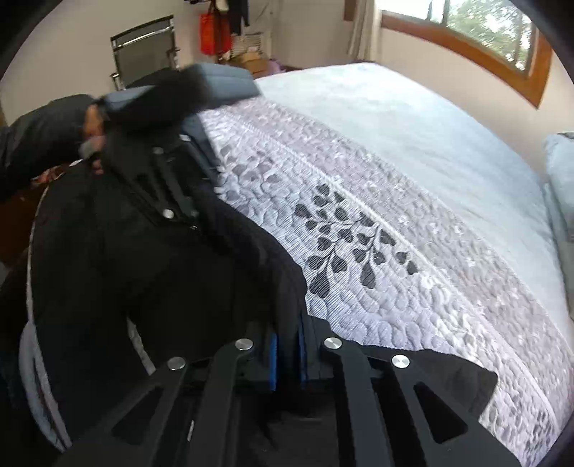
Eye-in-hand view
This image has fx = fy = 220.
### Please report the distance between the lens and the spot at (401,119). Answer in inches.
18.8 in.

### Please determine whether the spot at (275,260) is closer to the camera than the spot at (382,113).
Yes.

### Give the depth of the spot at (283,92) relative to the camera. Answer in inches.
20.6 in.

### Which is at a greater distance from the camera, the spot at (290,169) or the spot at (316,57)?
The spot at (316,57).

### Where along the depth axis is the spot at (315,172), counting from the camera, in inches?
12.4 in.

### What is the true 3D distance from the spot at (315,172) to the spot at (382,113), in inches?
14.6 in.

